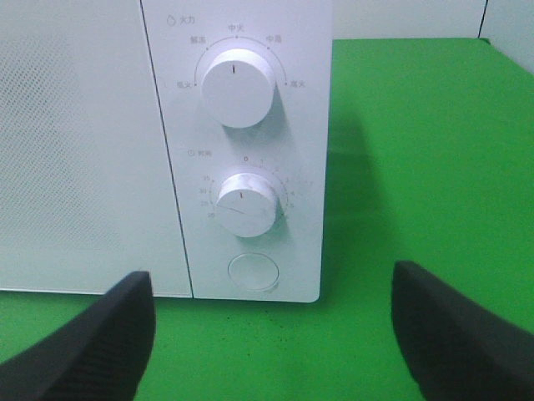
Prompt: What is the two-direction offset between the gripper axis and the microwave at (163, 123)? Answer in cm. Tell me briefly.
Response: 5.6cm left and 2.0cm up, roughly.

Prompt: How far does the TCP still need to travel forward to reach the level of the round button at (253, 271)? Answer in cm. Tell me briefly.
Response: Still 14.8cm.

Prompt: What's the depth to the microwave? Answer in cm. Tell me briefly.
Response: 23.7cm or so.

